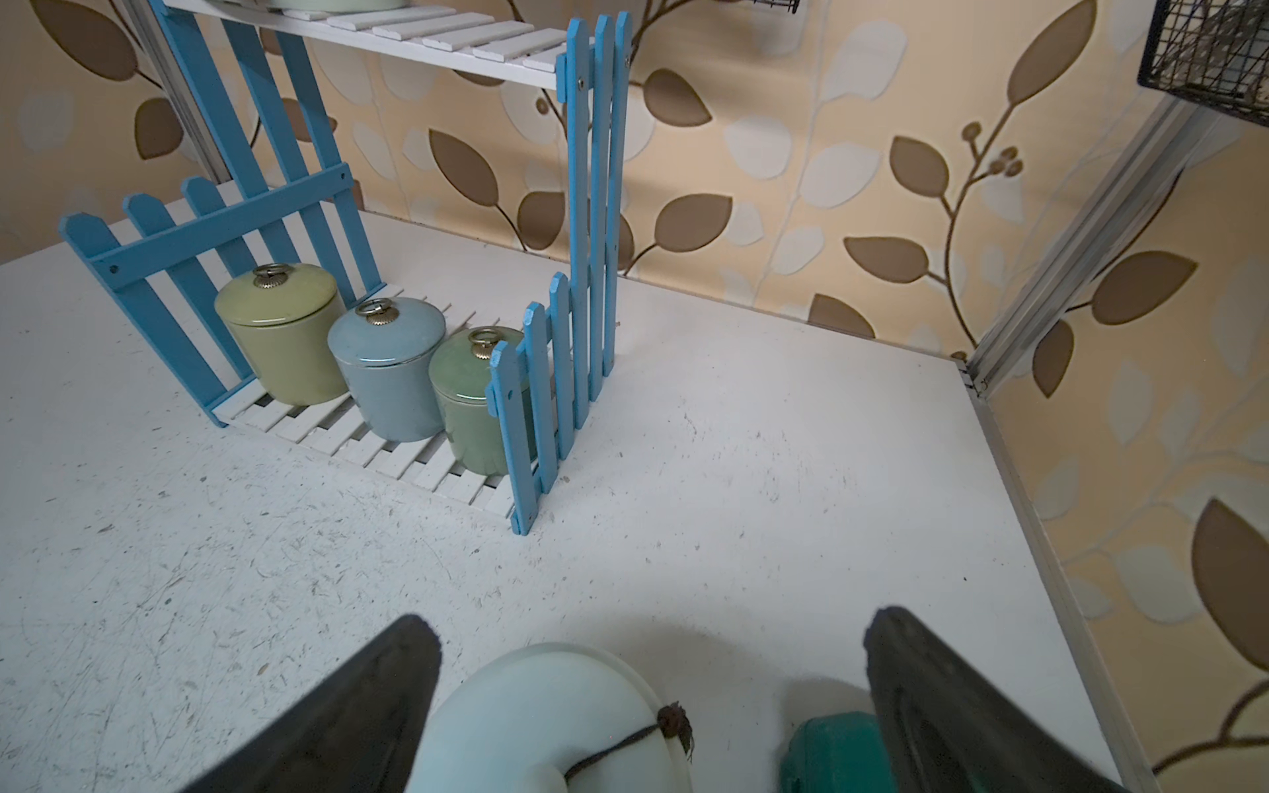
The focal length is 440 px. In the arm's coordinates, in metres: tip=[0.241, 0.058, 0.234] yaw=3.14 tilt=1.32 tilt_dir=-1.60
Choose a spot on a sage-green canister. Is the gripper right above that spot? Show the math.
Sage-green canister: pixel (279, 306)
Spot straight below the gripper: (616, 768)
Offset right in the picture ≈ -0.273 m
Offset up in the picture ≈ 0.252 m
Picture right, in the arm's axes = (cos(yaw), sin(yaw)) = (cos(3.14), sin(3.14)) = (-1.000, 0.002)
Picture up, in the arm's axes = (-sin(yaw), cos(yaw)) = (-0.002, -1.000)
Move = offset right * picture right + offset up * picture up = -0.273 * (-1.000, 0.002) + 0.252 * (-0.002, -1.000) = (0.272, -0.253) m
Target = tip + move = (0.241, 0.058) + (0.272, -0.253) = (0.513, -0.195) m
Distance to move = sqrt(0.272^2 + (-0.253)^2) = 0.371 m
Lined up (within 0.02 m)? 0.371 >= 0.02, so no
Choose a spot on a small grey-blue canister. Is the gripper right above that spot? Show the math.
Small grey-blue canister: pixel (385, 339)
Spot straight below the gripper: (616, 768)
Offset right in the picture ≈ -0.183 m
Offset up in the picture ≈ 0.227 m
Picture right, in the arm's axes = (cos(yaw), sin(yaw)) = (cos(3.14), sin(3.14)) = (-1.000, 0.002)
Picture up, in the arm's axes = (-sin(yaw), cos(yaw)) = (-0.002, -1.000)
Move = offset right * picture right + offset up * picture up = -0.183 * (-1.000, 0.002) + 0.227 * (-0.002, -1.000) = (0.183, -0.227) m
Target = tip + move = (0.241, 0.058) + (0.183, -0.227) = (0.424, -0.169) m
Distance to move = sqrt(0.183^2 + (-0.227)^2) = 0.292 m
Lined up (within 0.02 m)? 0.292 >= 0.02, so no
